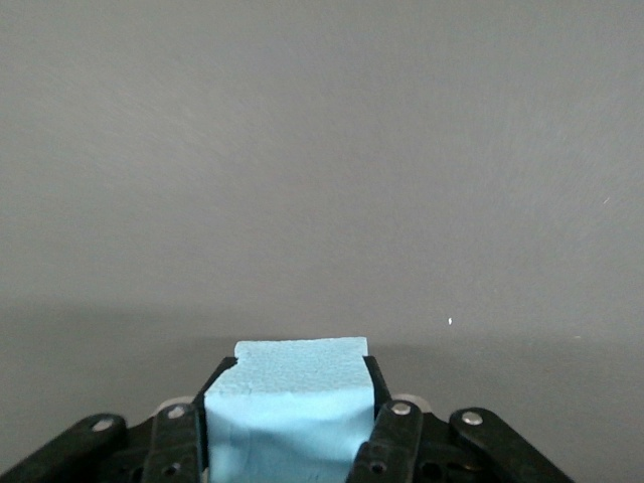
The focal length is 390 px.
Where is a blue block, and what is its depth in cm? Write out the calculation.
Position in the image: (289, 413)
Edges: (207, 415), (372, 409)
Size in the image = sqrt((372 - 207)^2 + (415 - 409)^2) = 165 px
True size: about 5.0 cm
Depth = focal length * true size / size in the image = 390 * 5.0 / 165 = 11.8 cm
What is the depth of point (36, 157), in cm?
23.6
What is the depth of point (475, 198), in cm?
22.3
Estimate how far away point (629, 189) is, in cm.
21.9
